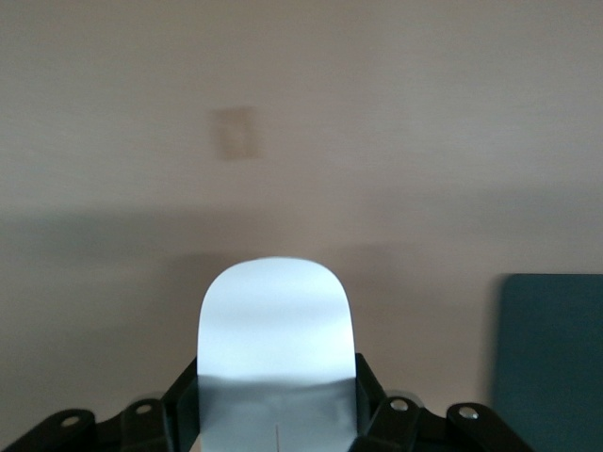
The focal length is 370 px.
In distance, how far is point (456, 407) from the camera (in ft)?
0.358

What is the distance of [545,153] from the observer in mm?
225

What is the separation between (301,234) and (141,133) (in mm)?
109

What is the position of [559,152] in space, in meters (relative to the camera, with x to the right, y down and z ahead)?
(0.159, -0.049, 0.226)

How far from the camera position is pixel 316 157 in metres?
0.216

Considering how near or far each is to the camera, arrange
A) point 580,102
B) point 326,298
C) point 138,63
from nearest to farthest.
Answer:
point 326,298, point 138,63, point 580,102

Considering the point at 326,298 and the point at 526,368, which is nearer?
the point at 326,298

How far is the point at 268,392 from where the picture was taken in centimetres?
13.5

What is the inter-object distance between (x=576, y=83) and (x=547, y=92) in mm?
18

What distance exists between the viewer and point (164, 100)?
20.6cm

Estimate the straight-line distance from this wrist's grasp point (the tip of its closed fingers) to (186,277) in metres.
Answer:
0.089

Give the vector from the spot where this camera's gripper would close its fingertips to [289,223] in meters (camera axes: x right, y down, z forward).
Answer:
(0.001, -0.066, 0.056)

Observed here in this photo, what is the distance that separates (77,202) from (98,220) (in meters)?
0.015

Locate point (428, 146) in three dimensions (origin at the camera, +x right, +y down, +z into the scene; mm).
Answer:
(75, -51, 220)

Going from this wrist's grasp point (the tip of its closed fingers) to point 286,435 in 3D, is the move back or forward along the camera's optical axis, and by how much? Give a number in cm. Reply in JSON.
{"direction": "back", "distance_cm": 2.9}

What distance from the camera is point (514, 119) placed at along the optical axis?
0.727 ft

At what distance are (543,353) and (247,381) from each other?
212mm

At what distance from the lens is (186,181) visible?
0.212m

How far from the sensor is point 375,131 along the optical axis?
0.216m

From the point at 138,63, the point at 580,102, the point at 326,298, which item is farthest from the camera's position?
the point at 580,102

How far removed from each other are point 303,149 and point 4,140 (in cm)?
16.8

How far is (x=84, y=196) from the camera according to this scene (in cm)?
20.9

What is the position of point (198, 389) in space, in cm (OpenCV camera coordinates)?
(-4.0, 6.0, 13.7)

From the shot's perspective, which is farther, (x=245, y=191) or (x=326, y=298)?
(x=245, y=191)

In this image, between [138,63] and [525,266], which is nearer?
[138,63]

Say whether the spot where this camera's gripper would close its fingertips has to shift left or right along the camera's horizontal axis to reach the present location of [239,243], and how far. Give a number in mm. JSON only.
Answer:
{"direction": "left", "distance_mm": 28}

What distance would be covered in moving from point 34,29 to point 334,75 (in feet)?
0.542
